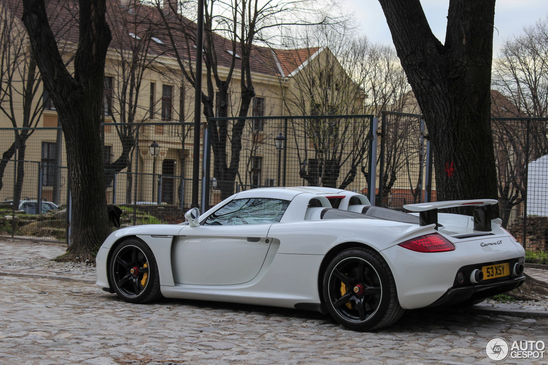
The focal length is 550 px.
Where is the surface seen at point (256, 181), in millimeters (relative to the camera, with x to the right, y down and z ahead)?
(-317, -23, 9766)

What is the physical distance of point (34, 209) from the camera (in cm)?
1390

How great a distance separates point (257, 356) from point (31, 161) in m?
11.0

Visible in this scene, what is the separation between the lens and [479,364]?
3.62m

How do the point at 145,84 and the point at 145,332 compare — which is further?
the point at 145,84

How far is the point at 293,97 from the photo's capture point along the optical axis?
3094 cm

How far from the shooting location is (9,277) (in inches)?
322

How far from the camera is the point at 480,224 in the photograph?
16.2ft

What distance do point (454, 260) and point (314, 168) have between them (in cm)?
494

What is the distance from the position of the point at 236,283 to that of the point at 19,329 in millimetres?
1920

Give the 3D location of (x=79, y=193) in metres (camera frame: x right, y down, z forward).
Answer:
(-3.30, 0.19, 9.30)

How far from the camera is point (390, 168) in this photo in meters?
8.62

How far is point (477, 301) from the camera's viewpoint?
5.43 metres

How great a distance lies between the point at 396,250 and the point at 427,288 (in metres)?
0.37

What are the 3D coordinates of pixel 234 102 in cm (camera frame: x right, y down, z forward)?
(-225, -457, 3112)

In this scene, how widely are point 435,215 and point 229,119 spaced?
20.6 ft

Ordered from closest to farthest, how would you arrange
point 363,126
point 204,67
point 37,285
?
point 37,285 → point 363,126 → point 204,67

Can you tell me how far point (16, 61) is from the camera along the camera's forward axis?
22859 mm

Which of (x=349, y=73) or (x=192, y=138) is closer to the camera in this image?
(x=192, y=138)

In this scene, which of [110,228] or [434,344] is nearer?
[434,344]

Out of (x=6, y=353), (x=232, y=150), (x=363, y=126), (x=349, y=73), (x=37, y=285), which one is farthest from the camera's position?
(x=349, y=73)

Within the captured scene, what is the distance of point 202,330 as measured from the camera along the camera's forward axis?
464 centimetres

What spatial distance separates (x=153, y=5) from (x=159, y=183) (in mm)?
9768
